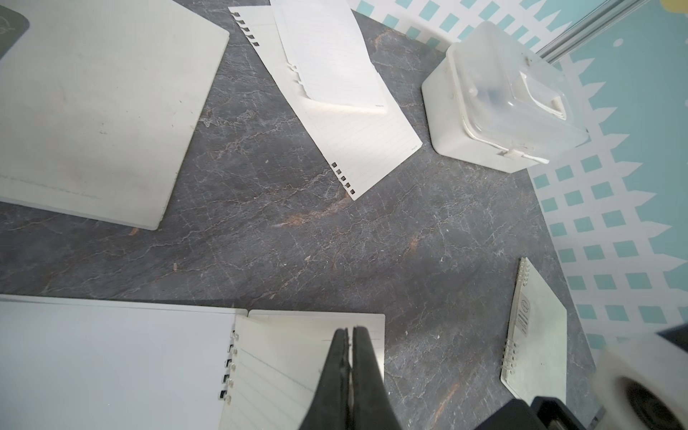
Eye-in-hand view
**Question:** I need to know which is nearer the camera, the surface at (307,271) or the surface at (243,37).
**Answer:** the surface at (307,271)

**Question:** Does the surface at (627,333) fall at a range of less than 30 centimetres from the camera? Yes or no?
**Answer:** no

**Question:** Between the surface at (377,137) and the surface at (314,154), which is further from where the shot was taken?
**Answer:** the surface at (377,137)

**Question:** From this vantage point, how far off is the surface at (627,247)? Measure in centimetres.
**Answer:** 49.1 centimetres

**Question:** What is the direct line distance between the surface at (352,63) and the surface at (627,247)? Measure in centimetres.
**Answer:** 64.5 centimetres

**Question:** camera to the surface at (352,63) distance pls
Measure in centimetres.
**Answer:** 36.2 centimetres

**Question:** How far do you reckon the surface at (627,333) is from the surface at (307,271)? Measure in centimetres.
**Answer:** 68.8 centimetres

